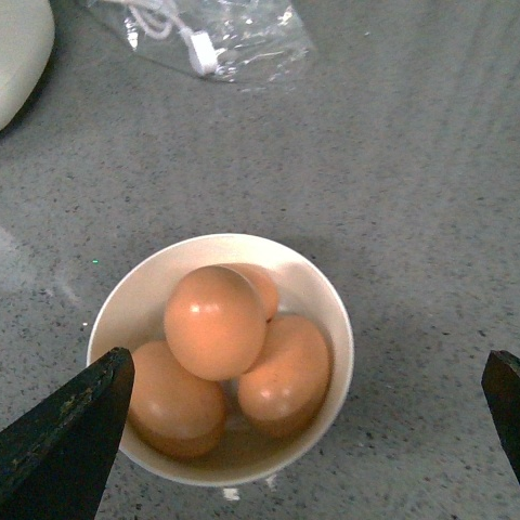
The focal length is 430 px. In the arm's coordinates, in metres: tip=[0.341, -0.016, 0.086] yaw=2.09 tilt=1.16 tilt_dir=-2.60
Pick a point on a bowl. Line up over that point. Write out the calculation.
Bowl: pixel (246, 457)
Where the gripper would land: (296, 453)
Gap right in the image ≈ -0.021 m
Gap up in the image ≈ 0.002 m
Image right, in the arm's axes = (cos(yaw), sin(yaw)) = (cos(2.09), sin(2.09)) = (-0.496, 0.868)
Image up, in the arm's axes = (-sin(yaw), cos(yaw)) = (-0.868, -0.496)
Move = gap right · image right + gap up · image up = -0.021 · (-0.496, 0.868) + 0.002 · (-0.868, -0.496) = (0.009, -0.019) m
Goal = tip + move = (0.341, -0.016) + (0.009, -0.019) = (0.350, -0.035) m
Length of the move = √(0.009² + (-0.019)²) = 0.021 m
Lined up to begin with (within 0.02 m)? 0.021 ≥ 0.02, so no
